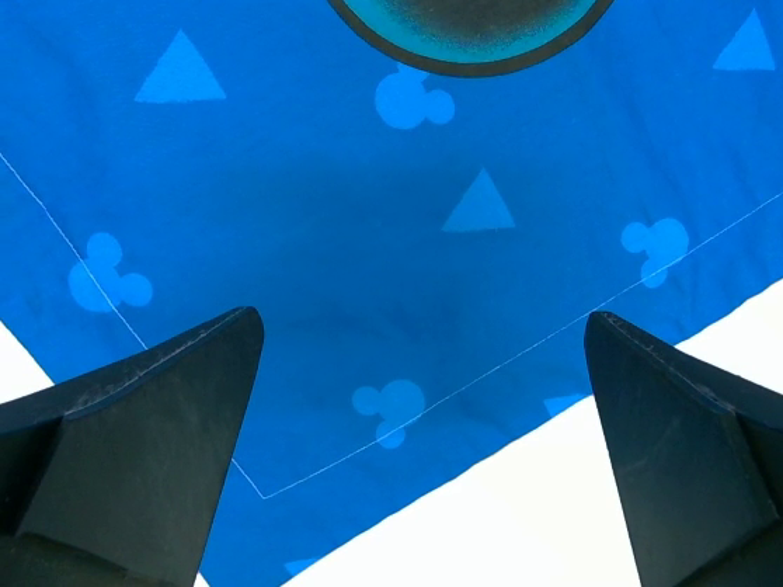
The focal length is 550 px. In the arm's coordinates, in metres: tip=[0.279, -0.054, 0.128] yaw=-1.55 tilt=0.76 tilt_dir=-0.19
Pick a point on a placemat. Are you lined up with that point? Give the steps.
Placemat: pixel (463, 223)
Where the gripper would land, going straight down: (386, 262)
Error right in the picture ≈ 0.036 m
Error up in the picture ≈ 0.017 m
Picture right, in the arm's axes = (cos(yaw), sin(yaw)) = (cos(-1.55), sin(-1.55)) = (0.021, -1.000)
Picture up, in the arm's axes = (-sin(yaw), cos(yaw)) = (1.000, 0.021)
Move = error right × picture right + error up × picture up = 0.036 × (0.021, -1.000) + 0.017 × (1.000, 0.021) = (0.018, -0.036) m
New position = tip + move = (0.279, -0.054) + (0.018, -0.036) = (0.297, -0.090) m
Distance to move = √(0.018² + (-0.036)²) = 0.040 m
Lined up (within 0.02 m)? 0.040 ≥ 0.02, so no
